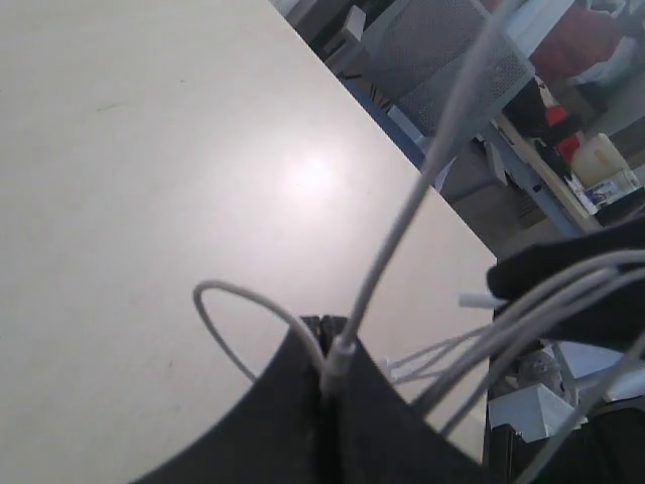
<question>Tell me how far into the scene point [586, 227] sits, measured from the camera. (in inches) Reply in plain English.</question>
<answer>From where the picture was taken, point [586, 227] is about 65.0 inches away.</answer>
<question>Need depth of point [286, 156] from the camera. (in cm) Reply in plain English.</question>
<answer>From the viewpoint of this photo, point [286, 156] is 63.9 centimeters away.</answer>
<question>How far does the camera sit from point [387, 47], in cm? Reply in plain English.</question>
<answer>Point [387, 47] has a depth from the camera of 145.0 centimeters.</answer>
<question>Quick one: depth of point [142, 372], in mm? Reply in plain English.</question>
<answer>The camera is separated from point [142, 372] by 361 millimeters.</answer>
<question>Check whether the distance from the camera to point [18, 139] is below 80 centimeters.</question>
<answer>yes</answer>
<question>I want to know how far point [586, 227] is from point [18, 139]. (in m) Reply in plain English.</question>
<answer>The direct distance between point [586, 227] and point [18, 139] works out to 1.679 meters.</answer>
